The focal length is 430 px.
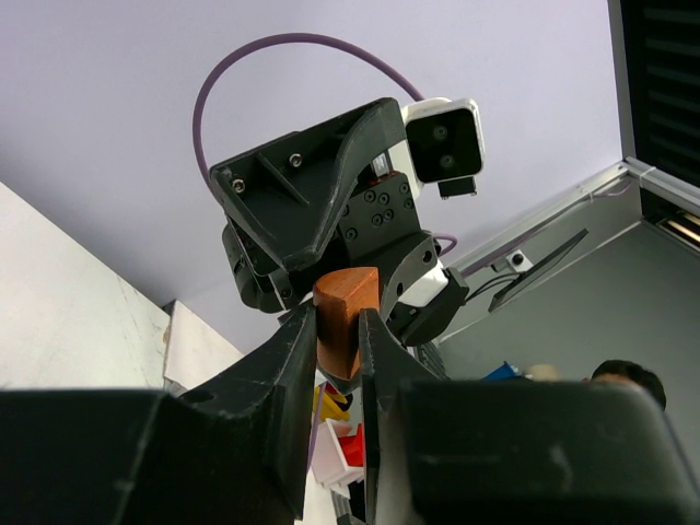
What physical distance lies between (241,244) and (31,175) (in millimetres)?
595

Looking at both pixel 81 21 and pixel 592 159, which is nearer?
pixel 81 21

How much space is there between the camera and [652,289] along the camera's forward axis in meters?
2.59

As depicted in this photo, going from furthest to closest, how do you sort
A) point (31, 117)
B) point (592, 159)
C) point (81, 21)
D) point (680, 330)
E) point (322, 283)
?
point (680, 330)
point (592, 159)
point (31, 117)
point (81, 21)
point (322, 283)

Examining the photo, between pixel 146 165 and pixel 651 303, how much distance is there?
2851 mm

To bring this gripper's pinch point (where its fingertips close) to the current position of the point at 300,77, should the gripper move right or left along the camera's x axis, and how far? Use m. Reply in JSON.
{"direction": "left", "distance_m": 0.077}

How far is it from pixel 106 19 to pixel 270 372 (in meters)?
0.63

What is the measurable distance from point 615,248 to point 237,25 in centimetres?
296.8

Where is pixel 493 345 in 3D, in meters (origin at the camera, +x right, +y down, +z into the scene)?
(0.900, 0.521, 2.798)

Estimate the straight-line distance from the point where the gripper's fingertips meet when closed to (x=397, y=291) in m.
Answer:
0.12

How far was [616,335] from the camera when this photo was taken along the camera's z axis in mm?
2528

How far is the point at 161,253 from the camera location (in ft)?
2.52

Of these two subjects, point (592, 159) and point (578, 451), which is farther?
point (592, 159)

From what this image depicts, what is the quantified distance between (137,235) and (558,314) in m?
2.66

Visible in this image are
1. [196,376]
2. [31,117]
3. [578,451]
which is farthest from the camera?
[196,376]

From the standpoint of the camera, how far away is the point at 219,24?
569 millimetres

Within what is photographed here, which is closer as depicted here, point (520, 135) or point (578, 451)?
point (578, 451)

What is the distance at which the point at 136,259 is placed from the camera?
0.76 meters

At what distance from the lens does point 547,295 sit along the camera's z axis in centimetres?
285.8

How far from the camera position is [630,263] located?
274.4 cm

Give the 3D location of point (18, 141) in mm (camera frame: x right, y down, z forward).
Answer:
(-481, -176, 598)

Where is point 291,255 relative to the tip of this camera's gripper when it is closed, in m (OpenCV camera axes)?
(-0.017, -0.028, 0.013)

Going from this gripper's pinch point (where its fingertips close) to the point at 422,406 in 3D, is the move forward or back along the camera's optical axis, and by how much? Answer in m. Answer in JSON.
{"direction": "back", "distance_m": 0.116}

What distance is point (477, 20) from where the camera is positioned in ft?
2.12

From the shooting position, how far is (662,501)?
1.08 inches

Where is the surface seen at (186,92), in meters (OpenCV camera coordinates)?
(-0.247, -0.252, 0.614)

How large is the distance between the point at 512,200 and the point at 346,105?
42.0 centimetres
